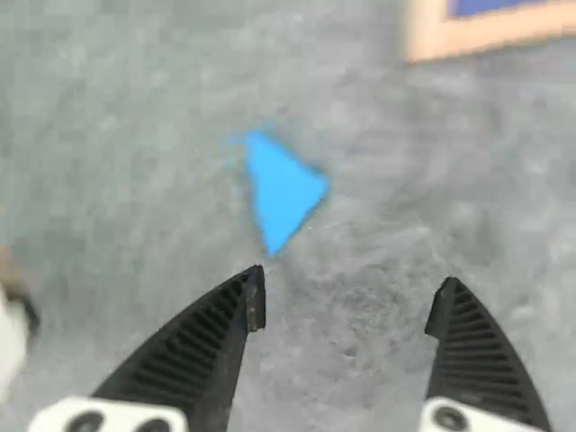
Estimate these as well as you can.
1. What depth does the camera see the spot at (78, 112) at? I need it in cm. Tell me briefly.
Looks like 13.0cm.
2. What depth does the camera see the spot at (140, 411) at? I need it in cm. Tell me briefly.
Looks like 7.2cm.
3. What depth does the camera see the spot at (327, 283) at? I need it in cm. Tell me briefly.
Looks like 17.3cm.
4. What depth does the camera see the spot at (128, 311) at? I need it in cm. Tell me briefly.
Looks like 16.6cm.
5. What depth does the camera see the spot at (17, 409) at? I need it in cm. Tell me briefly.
Looks like 18.2cm.
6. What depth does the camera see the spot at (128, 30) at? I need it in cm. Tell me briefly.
Looks like 12.2cm.
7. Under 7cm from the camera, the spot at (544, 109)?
No.
